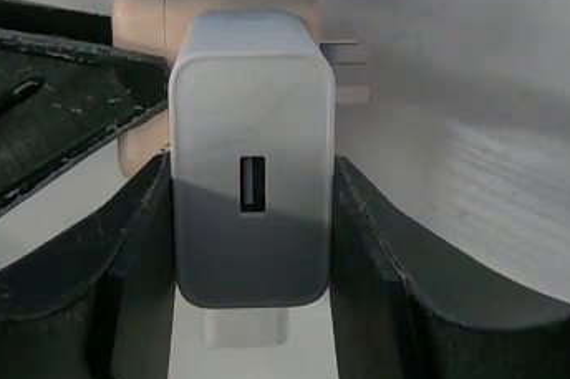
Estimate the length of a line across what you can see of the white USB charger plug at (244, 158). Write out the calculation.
Physical size ≈ 3.0 cm
Edges: (173, 158), (332, 158)
Apparent size = 332 - 173 = 159 px
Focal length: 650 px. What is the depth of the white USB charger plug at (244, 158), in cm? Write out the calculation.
Distance from the camera = focal length * physical size / apparent size = 650 * 3.0 / 159 = 12.3 cm
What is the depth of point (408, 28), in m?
0.24
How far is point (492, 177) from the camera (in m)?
0.22
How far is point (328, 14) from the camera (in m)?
0.26
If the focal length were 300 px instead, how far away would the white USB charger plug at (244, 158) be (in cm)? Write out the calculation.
Distance from the camera = focal length * physical size / apparent size = 300 * 3.0 / 159 = 5.7 cm
